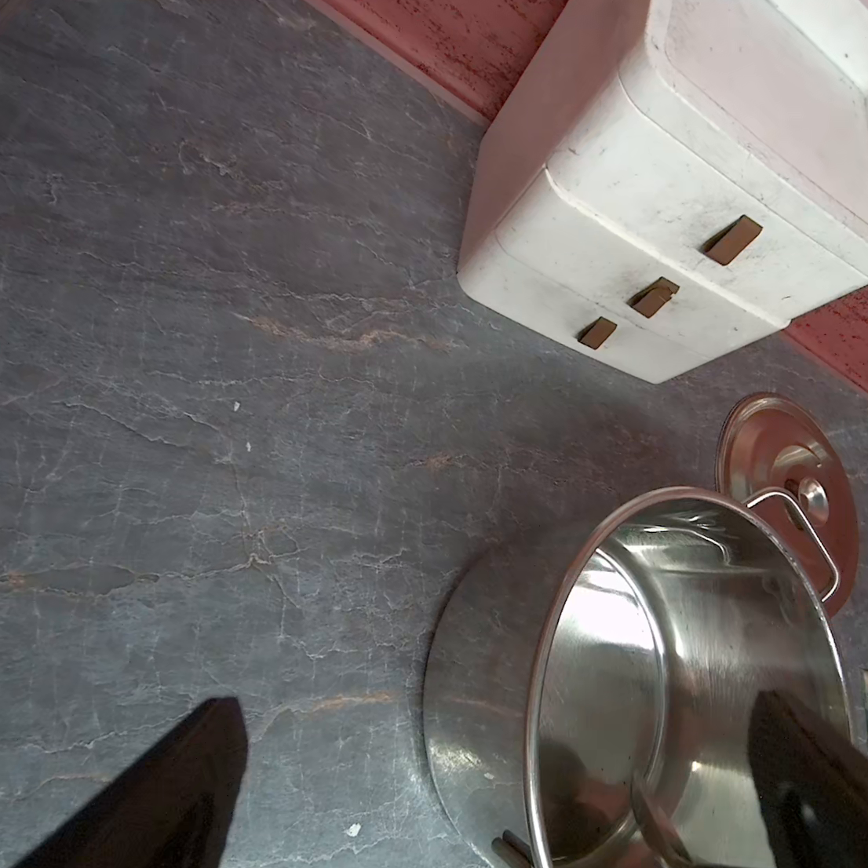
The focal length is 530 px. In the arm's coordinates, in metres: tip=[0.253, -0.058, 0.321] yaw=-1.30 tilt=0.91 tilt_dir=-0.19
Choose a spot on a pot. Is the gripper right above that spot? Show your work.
Pot: pixel (457, 711)
Going straight down, the gripper lands at: (270, 638)
Gap right in the picture ≈ 0.107 m
Gap up in the picture ≈ -0.041 m
Picture right, in the arm's axes = (cos(yaw), sin(yaw)) = (cos(-1.30), sin(-1.30)) = (0.267, -0.964)
Picture up, in the arm's axes = (-sin(yaw), cos(yaw)) = (0.964, 0.267)
Move = gap right × picture right + gap up × picture up = 0.107 × (0.267, -0.964) + (-0.041) × (0.964, 0.267) = (-0.011, -0.114) m
Goal = tip + move = (0.253, -0.058) + (-0.011, -0.114) = (0.242, -0.172) m
Length of the move = √((-0.011)² + (-0.114)²) = 0.115 m
Lined up (within 0.02 m)? 0.115 ≥ 0.02, so no
